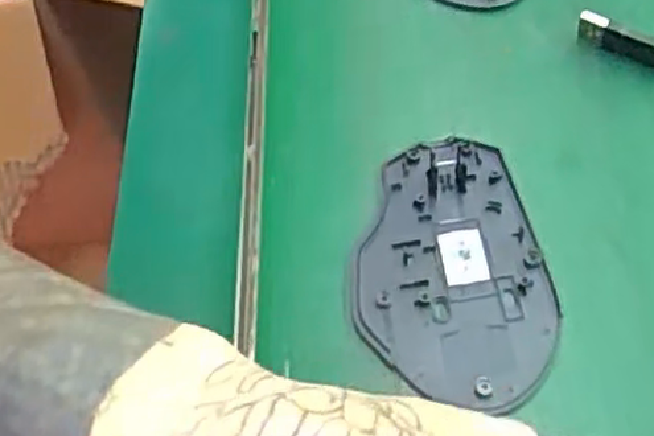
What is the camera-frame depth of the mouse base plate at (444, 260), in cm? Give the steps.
Edge pixels: (455, 138), (455, 406)
True size across the view ≈ 10.2 cm
Size in the image = 406 - 138 = 268 px
Focal length ≈ 890 px
Distance from the camera = focal length * true size / size in the image = 890 * 10.2 / 268 = 33.9 cm
